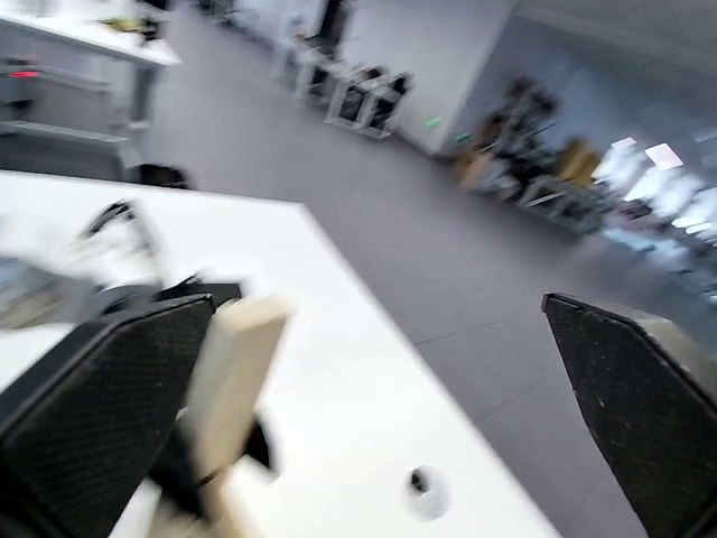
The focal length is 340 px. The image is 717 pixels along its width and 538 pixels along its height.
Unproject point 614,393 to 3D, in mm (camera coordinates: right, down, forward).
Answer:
(49, 22, 68)

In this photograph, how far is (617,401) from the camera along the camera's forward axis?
6.8 cm

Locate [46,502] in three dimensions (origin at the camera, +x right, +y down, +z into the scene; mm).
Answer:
(-46, 31, 47)

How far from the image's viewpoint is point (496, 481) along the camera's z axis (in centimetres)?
41.3

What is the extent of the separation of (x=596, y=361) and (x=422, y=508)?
357 millimetres

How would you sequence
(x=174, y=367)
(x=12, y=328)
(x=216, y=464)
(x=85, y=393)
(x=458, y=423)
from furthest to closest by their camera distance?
(x=458, y=423) > (x=12, y=328) > (x=216, y=464) > (x=174, y=367) > (x=85, y=393)

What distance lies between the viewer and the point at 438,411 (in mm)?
463

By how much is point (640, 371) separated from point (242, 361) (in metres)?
0.145

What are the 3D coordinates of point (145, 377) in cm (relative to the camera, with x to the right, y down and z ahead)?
(-4.5, 1.8, 6.8)

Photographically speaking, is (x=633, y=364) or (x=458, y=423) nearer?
(x=633, y=364)

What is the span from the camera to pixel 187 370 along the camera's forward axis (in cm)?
8.3

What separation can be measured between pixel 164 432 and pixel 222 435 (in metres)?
0.113

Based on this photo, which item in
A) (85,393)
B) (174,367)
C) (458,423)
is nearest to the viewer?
(85,393)

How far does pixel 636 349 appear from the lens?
63 mm

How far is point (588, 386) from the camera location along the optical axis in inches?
3.01

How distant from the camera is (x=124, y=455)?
63mm

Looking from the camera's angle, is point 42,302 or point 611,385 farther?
point 42,302

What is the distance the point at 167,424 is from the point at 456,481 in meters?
0.400

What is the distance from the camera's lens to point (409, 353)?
53.6cm

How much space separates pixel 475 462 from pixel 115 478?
44.3 cm

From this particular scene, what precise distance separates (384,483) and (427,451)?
72 millimetres

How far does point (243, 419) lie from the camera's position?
0.183 metres
